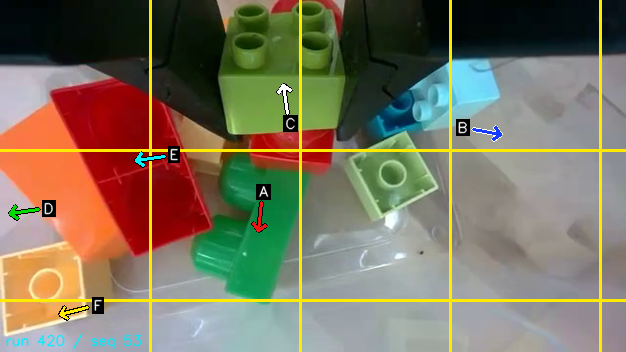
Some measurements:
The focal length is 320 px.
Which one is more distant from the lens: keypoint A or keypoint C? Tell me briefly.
Keypoint A, by depth.

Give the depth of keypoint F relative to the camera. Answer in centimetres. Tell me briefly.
13.0 cm from the camera.

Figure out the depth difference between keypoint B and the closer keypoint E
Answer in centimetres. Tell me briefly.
My estimate is 6.7 cm.

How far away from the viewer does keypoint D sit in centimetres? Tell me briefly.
Roughly 15.7 cm from the viewpoint.

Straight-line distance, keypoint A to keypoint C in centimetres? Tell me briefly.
Around 7.0 cm, point to point.

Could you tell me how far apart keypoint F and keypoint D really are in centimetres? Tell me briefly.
It comes to 6.6 cm.

